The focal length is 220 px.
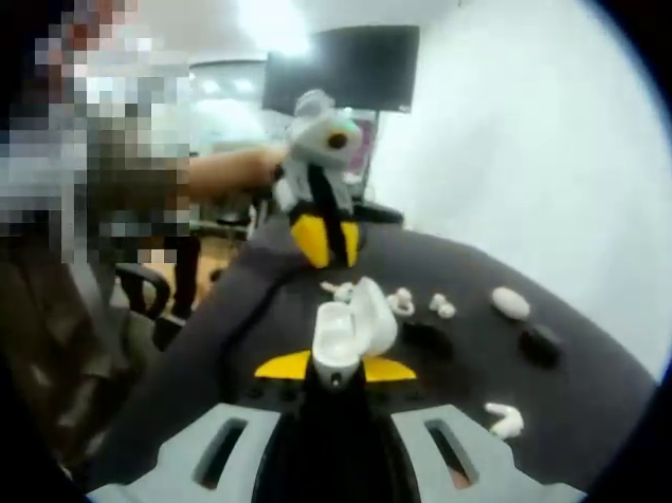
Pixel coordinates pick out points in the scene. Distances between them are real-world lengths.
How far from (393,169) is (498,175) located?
0.988m

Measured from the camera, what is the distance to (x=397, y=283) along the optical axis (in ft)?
0.867

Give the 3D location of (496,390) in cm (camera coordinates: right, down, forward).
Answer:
(11.2, 9.7, 10.3)

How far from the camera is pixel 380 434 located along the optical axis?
2.07 inches

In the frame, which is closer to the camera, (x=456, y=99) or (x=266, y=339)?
(x=266, y=339)

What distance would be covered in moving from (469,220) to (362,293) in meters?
0.837

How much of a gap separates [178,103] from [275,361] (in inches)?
125.10

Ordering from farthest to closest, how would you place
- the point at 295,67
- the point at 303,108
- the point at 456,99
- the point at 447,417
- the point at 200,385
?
the point at 456,99 > the point at 295,67 > the point at 303,108 > the point at 200,385 > the point at 447,417

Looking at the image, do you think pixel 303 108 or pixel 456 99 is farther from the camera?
pixel 456 99

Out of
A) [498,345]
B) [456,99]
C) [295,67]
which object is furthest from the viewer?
[456,99]

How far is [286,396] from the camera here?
6.7 cm

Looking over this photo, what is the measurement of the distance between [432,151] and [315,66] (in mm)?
740

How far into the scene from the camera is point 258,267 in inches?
9.13

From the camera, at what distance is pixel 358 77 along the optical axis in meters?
0.573

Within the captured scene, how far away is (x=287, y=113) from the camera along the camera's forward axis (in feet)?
2.506

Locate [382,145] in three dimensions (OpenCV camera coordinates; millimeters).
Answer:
(404, -923, 1766)

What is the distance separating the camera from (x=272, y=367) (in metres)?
0.086

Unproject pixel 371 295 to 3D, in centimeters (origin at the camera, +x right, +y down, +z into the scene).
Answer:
(1.9, 2.4, 11.9)

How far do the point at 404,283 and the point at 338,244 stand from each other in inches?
4.12

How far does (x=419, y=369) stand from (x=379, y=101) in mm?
708

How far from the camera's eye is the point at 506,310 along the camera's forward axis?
211 mm

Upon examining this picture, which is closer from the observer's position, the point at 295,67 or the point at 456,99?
the point at 295,67

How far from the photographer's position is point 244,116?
6.649 feet
